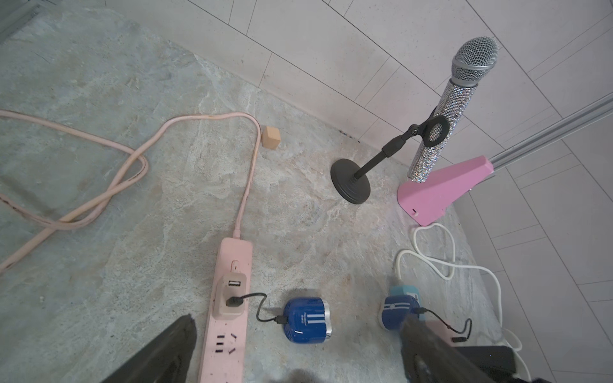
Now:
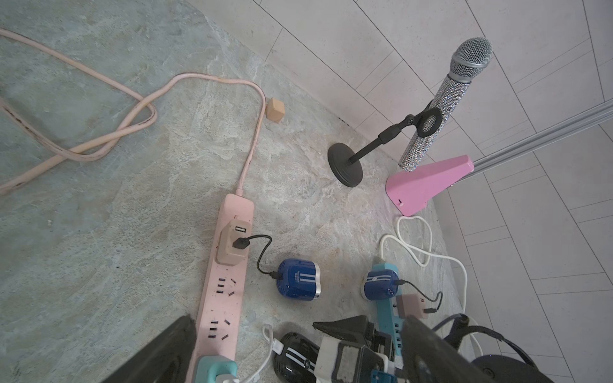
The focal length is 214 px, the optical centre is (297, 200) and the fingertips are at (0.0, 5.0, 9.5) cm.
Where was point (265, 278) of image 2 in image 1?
[270, 323]
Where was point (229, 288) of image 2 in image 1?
[229, 345]
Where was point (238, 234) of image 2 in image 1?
[231, 291]
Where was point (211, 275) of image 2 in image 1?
[209, 333]
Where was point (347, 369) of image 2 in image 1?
out of view
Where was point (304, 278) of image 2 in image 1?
[312, 319]
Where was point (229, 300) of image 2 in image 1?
[230, 359]
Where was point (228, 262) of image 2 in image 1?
[225, 318]
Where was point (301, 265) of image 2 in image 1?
[308, 304]
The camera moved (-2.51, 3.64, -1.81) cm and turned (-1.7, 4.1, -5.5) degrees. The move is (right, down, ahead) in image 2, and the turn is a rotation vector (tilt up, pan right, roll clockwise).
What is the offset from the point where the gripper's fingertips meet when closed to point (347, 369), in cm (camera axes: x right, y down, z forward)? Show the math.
In image 1: out of view, so can't triangulate
Estimated depth ≈ 17.3 cm
Right of the camera ≈ 4.0 cm
Down from the camera ≈ 12.7 cm
Offset = (right, down, depth) − fingertips = (4.0, 12.7, 17.3) − (0.0, 5.0, 9.5) = (4.0, 7.7, 7.8) cm
Between the fingers? no
